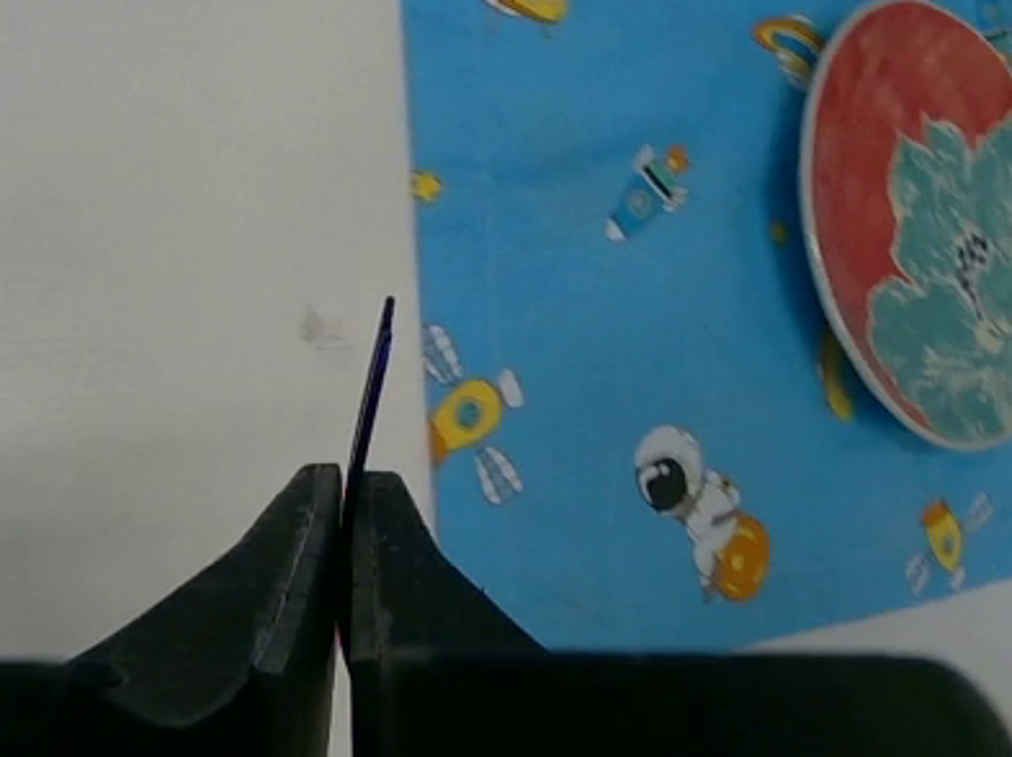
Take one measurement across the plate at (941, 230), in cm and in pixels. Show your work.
Actual size: about 21.4 cm
Edges: (872, 3), (998, 443)
Size in pixels = sqrt((998 - 872)^2 + (443 - 3)^2) = 458 px
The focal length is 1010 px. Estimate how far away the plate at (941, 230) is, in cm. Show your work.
Depth = focal length * actual size / size in pixels = 1010 * 21.4 / 458 = 47.2 cm
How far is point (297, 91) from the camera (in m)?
0.33
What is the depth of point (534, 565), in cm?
35.4
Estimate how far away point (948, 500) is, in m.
0.48
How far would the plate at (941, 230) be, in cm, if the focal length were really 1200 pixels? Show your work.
Depth = focal length * actual size / size in pixels = 1200 * 21.4 / 458 = 56.1 cm
